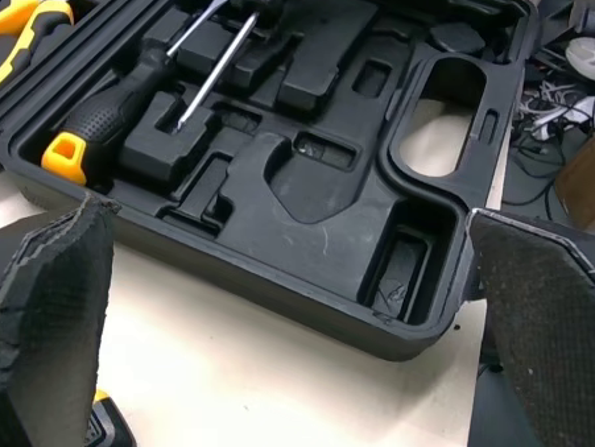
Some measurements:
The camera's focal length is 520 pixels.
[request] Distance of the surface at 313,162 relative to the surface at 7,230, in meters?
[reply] I'd say 0.18 meters.
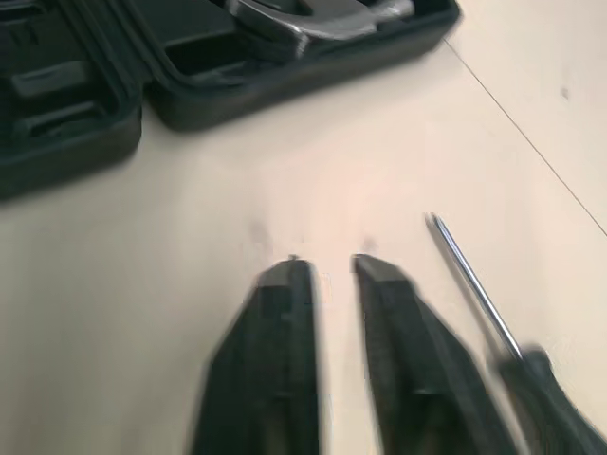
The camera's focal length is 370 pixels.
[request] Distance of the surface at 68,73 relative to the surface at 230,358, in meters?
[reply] I'd say 0.14 meters.
